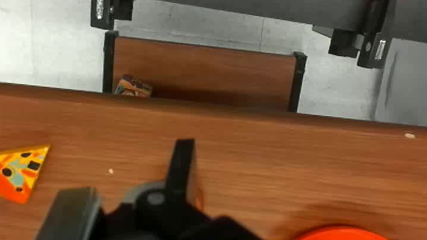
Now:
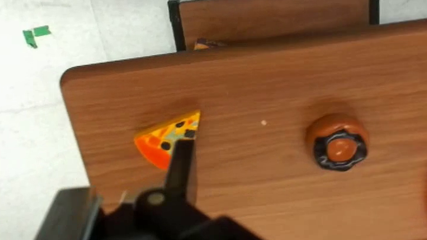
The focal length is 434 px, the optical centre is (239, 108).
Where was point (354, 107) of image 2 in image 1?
[198, 175]
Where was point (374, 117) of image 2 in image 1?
[214, 189]
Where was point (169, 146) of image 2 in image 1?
[10, 173]
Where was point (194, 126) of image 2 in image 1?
[40, 159]
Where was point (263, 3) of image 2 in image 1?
[196, 57]
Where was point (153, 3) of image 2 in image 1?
[92, 30]
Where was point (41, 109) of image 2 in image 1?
out of view
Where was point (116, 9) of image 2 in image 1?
[54, 26]
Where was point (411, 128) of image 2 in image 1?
[249, 207]
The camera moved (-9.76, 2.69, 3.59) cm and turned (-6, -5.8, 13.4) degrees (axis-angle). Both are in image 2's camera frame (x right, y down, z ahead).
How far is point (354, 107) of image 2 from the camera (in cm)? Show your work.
In image 1: (198, 175)
Lens distortion: small
Without the rotation = (198, 175) rotated by (6, 5.8, -13.4) degrees = (253, 132)
Parallax in x = 253 - 354 = -101 px
Pixels from centre = 253 - 239 = 14 px
Depth = (focal length × move right - pixels from centre × move ahead) / parallax = (434 × (-9.76) - 14 × 3.59) / (-101) = (-4235.84 - 50.26) / (-101) = -4286.1 / (-101) = 42.4 cm
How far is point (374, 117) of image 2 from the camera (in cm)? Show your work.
In image 1: (214, 189)
Lens distortion: small
Without the rotation = (214, 189) rotated by (6, 5.8, -13.4) degrees = (272, 142)
Parallax in x = 272 - 374 = -102 px
Pixels from centre = 272 - 239 = 33 px
Depth = (focal length × move right - pixels from centre × move ahead) / parallax = (434 × (-9.76) - 33 × 3.59) / (-102) = (-4235.84 - 118.47) / (-102) = -4354.31 / (-102) = 42.7 cm
